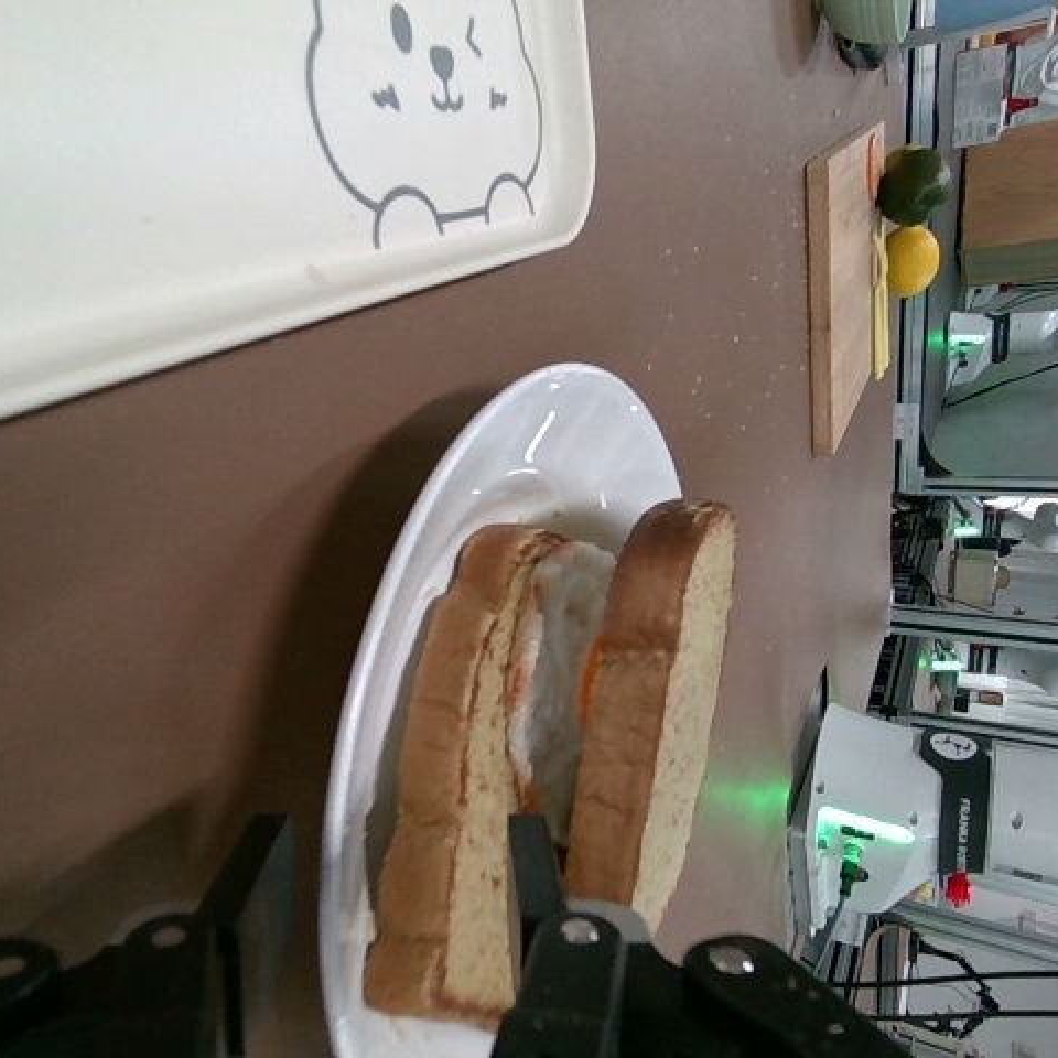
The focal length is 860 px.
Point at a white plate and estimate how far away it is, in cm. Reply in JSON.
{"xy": [565, 452], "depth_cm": 25.9}
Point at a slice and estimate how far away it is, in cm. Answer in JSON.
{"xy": [441, 959], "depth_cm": 17.4}
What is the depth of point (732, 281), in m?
0.482
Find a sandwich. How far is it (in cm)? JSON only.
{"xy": [565, 684], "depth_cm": 23.6}
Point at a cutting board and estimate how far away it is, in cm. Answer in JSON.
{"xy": [845, 219], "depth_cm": 70.0}
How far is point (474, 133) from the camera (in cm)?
23.8
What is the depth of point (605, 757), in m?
0.211
